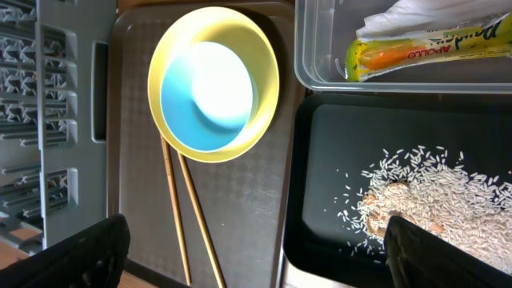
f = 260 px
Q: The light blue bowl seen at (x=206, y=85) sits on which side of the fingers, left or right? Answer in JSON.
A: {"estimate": "left"}
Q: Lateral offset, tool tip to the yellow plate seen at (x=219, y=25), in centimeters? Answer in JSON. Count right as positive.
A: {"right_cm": -4.3}
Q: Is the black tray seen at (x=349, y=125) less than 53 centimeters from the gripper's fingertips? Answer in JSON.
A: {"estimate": true}
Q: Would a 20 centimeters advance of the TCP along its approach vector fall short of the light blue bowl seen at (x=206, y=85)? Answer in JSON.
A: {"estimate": true}
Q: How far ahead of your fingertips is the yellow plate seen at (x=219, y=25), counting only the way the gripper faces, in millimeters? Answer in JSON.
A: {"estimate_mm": 271}
